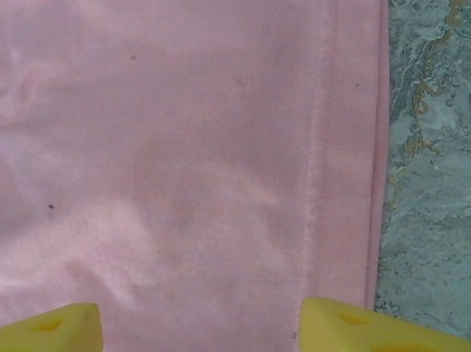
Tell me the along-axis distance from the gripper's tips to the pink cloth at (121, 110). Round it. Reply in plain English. 12 centimeters along the approach axis.
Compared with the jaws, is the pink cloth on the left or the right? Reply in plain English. Should be left.
